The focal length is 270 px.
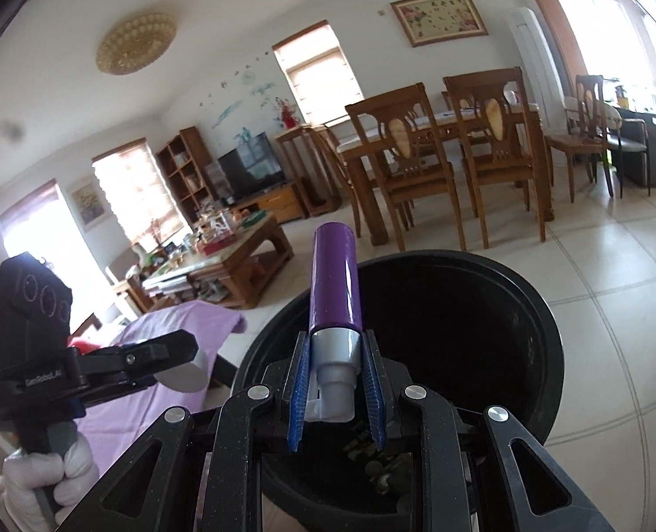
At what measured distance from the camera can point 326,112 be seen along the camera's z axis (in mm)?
3190

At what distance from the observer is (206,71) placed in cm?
313.6

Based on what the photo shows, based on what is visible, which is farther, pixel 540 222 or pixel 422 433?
pixel 540 222

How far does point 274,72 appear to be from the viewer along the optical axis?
2.983 meters

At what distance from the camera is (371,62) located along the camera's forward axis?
2621 mm

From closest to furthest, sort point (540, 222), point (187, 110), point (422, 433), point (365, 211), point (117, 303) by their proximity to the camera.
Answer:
point (422, 433), point (540, 222), point (365, 211), point (117, 303), point (187, 110)

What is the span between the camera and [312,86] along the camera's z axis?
3037 millimetres

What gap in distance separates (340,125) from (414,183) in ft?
7.226

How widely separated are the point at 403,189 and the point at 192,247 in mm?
2023

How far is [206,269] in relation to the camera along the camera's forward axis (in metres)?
1.909

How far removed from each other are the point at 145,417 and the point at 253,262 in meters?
2.009

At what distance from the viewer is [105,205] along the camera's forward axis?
2.929 m

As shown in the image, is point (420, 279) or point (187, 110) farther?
point (187, 110)

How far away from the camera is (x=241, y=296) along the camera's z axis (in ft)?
6.421

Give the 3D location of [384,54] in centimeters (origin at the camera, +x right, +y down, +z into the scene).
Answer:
(66.8, -254.1, 251.4)

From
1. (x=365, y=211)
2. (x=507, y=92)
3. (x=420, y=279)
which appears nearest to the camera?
(x=420, y=279)

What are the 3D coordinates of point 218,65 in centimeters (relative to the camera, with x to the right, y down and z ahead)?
(-163.6, -302.2, 304.8)

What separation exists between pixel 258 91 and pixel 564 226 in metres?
3.828

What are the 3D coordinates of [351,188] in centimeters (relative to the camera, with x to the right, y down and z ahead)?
(18.9, -61.9, 212.8)

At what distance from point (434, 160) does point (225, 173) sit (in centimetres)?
320.8

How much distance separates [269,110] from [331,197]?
158.2cm

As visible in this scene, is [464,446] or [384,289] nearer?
[464,446]

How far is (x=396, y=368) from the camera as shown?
9.8 centimetres
